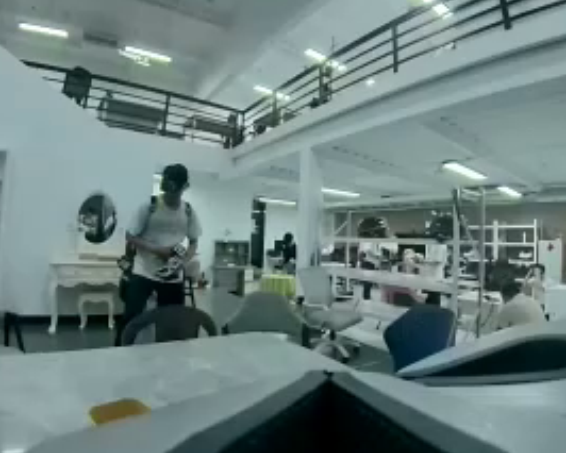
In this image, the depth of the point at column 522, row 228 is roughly 5.65 m.
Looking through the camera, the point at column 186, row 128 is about 5.79 m away.
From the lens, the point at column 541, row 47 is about 1.72 m away.
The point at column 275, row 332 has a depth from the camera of 1.90 m.
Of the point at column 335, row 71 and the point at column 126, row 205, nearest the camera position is the point at column 126, row 205.
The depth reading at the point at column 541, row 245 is 5.34 m.
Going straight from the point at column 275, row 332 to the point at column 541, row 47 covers 2.75 m.
